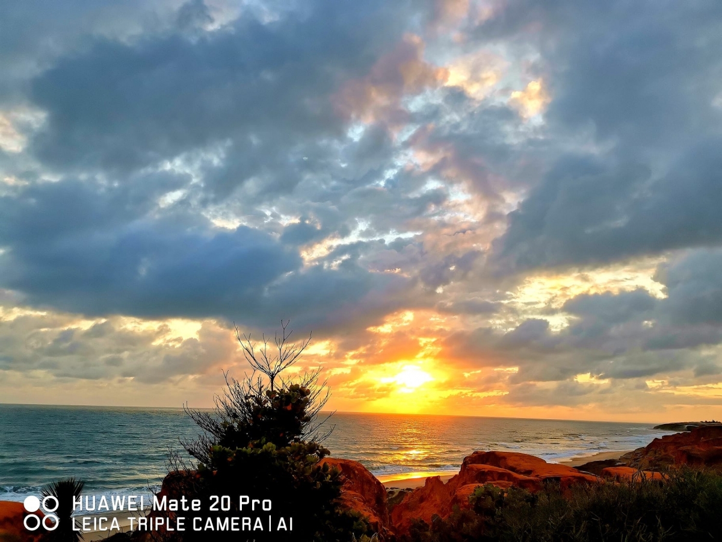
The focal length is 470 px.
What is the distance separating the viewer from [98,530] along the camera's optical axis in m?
19.3

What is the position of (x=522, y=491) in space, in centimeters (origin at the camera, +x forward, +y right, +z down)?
(884, 307, 419)

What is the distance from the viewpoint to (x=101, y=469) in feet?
138

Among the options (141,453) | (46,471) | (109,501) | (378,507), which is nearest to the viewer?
(378,507)

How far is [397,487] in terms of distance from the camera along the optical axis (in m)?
30.2

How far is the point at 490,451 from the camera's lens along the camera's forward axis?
52.2ft

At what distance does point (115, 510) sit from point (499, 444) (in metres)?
67.0

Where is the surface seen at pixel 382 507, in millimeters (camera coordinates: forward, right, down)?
(12594, 578, 6409)

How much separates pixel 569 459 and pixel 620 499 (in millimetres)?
47037

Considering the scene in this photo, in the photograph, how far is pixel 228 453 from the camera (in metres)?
7.98

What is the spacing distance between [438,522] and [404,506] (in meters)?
6.33

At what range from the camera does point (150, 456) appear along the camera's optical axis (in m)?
51.0

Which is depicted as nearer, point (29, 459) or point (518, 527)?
point (518, 527)

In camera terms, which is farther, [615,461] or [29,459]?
[29,459]

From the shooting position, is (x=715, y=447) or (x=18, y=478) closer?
(x=715, y=447)

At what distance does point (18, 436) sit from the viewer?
7306cm

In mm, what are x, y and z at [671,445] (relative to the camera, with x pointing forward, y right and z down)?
(28109, 18741, 10525)

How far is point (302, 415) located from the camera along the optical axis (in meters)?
9.96

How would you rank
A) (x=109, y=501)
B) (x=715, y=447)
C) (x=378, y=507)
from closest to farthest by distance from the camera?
(x=378, y=507)
(x=715, y=447)
(x=109, y=501)

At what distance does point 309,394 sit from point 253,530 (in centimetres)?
301

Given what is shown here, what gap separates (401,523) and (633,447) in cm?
6961

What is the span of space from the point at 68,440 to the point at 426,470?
5438cm

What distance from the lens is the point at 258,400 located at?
9.95 meters
